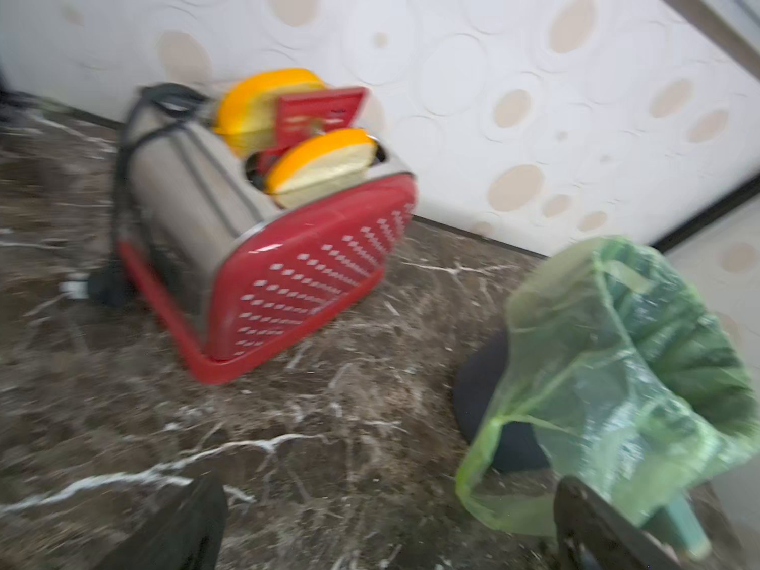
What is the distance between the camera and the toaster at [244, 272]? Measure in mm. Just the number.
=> 238
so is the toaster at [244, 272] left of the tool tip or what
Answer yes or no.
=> yes
